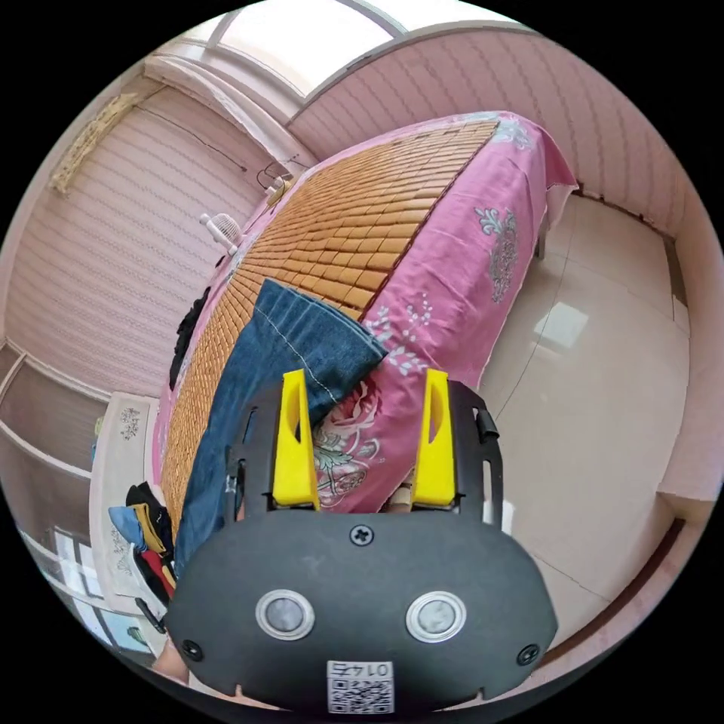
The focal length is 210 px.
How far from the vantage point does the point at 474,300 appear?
0.750 feet

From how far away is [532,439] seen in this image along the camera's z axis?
0.493 metres

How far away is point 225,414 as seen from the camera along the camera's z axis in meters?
0.336

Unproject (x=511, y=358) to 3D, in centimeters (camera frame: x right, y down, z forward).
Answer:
(50.3, -3.1, 60.5)

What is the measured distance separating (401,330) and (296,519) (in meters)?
0.200

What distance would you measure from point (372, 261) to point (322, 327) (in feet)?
0.357

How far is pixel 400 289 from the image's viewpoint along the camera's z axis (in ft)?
0.728

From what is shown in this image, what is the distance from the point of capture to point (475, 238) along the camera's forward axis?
0.207 m

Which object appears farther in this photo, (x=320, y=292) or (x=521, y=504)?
(x=521, y=504)

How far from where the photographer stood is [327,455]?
23.2 centimetres

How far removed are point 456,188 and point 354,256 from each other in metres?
0.182

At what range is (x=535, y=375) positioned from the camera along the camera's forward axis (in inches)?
21.42

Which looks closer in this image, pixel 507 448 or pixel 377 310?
pixel 377 310

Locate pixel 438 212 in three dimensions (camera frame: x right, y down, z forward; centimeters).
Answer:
(9.8, -19.9, 21.7)

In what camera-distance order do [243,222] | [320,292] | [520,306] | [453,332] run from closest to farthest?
[453,332] → [320,292] → [520,306] → [243,222]

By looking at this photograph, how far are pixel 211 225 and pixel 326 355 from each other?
141.8cm

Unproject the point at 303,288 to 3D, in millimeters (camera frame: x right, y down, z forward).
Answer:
(-101, -136, 338)

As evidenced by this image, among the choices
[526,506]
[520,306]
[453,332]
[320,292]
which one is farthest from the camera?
[520,306]

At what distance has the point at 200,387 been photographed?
23.41 inches

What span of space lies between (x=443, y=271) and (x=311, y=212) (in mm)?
486

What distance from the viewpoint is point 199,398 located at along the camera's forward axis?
1.889 feet

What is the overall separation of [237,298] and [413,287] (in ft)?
2.080
